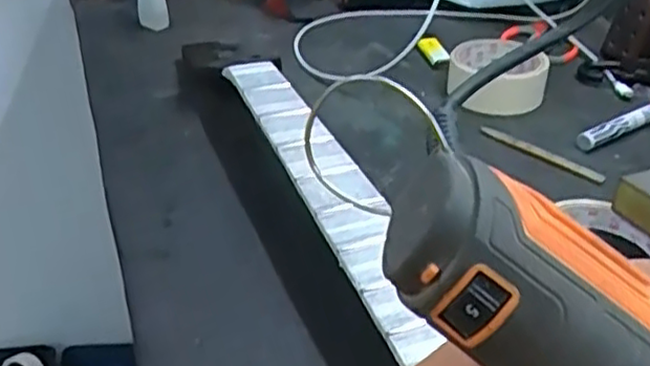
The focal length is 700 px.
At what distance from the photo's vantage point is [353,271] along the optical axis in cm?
38.1

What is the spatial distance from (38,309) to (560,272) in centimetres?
148.9

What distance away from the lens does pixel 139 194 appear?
1.753 ft

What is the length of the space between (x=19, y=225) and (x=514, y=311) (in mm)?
1358

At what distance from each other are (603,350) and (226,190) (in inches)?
15.19

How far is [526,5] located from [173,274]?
20.70 inches

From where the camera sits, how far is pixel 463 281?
0.591ft

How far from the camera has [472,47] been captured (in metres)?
0.68

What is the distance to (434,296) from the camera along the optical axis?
0.19 m

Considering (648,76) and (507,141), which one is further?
(648,76)

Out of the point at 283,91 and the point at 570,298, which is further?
the point at 283,91

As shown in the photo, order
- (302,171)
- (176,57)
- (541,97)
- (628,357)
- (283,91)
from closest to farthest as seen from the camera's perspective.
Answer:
(628,357), (302,171), (283,91), (541,97), (176,57)

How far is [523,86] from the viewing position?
63.4 centimetres

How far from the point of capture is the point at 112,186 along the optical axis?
1.823ft

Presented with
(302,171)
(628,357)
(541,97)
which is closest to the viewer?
(628,357)

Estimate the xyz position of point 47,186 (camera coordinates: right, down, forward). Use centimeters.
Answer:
(-52.0, 0.6, 132.4)

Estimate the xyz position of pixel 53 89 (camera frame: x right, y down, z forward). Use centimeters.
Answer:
(-44.2, -15.2, 114.9)

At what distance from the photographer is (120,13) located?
32.65 inches

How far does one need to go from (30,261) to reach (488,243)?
55.74 inches

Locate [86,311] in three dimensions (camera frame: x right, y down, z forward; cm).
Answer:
(-50.7, 27.4, 150.4)

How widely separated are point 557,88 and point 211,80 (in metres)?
0.33

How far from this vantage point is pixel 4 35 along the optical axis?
2.928 feet
